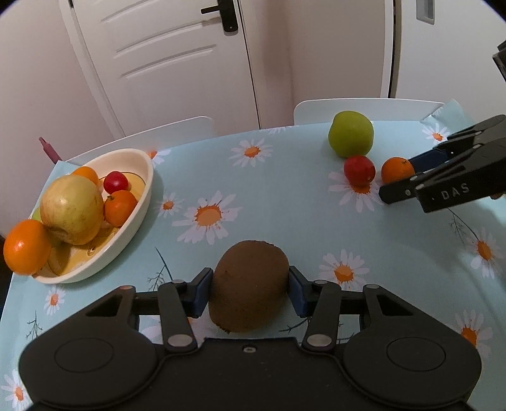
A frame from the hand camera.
Question: Wiping the photo from its left edge toward its right edge, which gets reached sooner, the small red fruit at pixel [359, 168] or the brown kiwi at pixel [250, 279]?
Answer: the brown kiwi

Question: In a re-render with exponential distance fog, which would show stronger contrast, the brown kiwi at pixel [250, 279] or the small red fruit at pixel [359, 168]?
Answer: the brown kiwi

Question: Scanning the picture left to right like English text, which would you reach first, the small red fruit at pixel [359, 168] or the brown kiwi at pixel [250, 279]?
Answer: the brown kiwi

Question: Towing the brown kiwi at pixel [250, 279] and the small red fruit at pixel [359, 168] away from the lens together, is the brown kiwi at pixel [250, 279] the trailing one?
Answer: yes

Question: Suppose the gripper picks items starting from the bottom of the frame and working up. Which of the brown kiwi at pixel [250, 279] or the small red fruit at pixel [359, 168] does it pick first?
Answer: the brown kiwi

